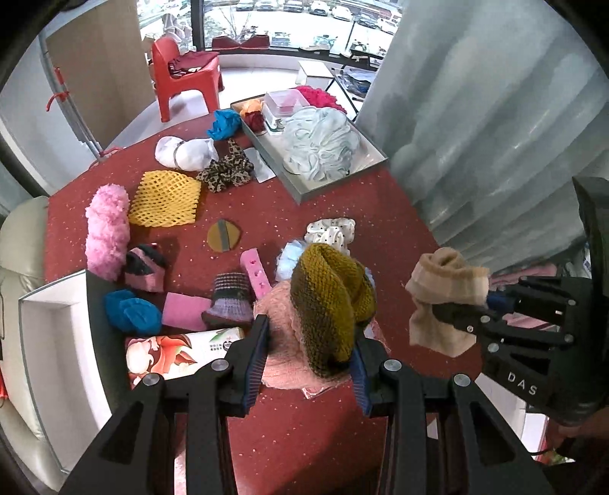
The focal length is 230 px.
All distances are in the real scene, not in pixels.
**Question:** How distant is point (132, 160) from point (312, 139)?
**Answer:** Approximately 360 mm

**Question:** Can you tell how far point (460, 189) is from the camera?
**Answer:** Approximately 389 mm

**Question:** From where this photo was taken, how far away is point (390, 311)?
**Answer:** Approximately 329 mm

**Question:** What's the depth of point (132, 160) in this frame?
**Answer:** Approximately 342 mm

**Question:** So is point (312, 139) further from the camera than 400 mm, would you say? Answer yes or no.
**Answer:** No

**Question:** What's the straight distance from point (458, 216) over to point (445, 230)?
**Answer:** Approximately 75 mm

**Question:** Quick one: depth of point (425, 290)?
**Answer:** Approximately 149 mm

